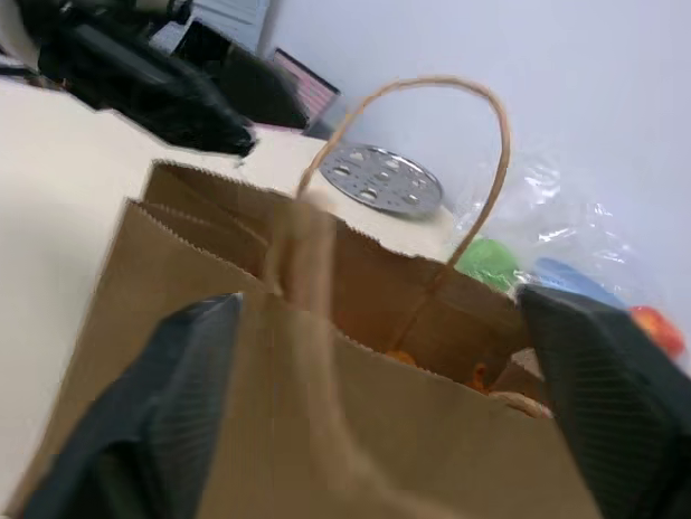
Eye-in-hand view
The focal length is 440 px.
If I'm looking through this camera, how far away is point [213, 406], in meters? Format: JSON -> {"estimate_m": 0.080}
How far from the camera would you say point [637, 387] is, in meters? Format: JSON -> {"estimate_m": 0.064}
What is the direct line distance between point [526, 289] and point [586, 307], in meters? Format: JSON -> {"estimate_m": 0.021}
